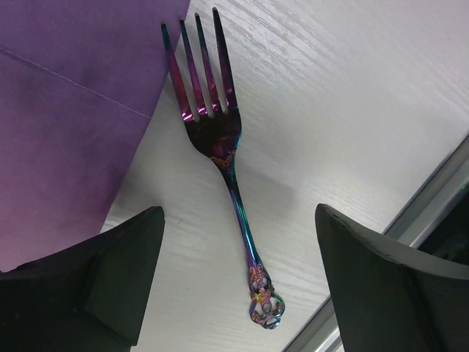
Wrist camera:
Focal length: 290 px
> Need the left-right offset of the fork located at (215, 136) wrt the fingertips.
It's 0.012 meters left.
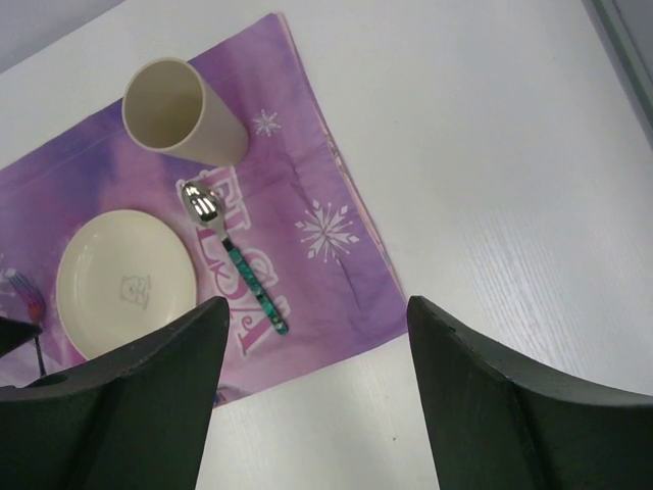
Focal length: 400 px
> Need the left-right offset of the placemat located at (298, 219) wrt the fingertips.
It's 0.027 meters left.
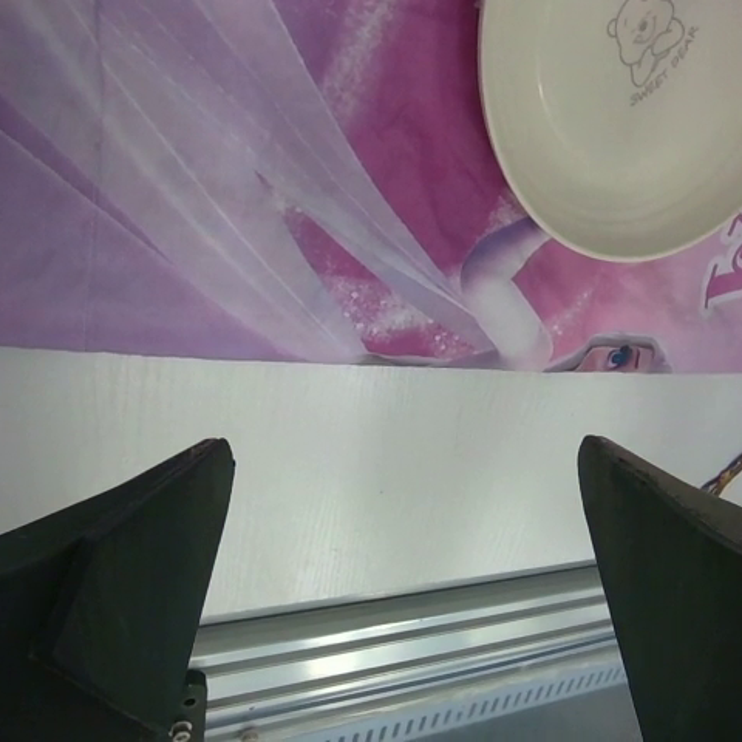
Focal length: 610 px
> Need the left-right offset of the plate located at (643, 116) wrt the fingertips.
It's 0.117 meters right.
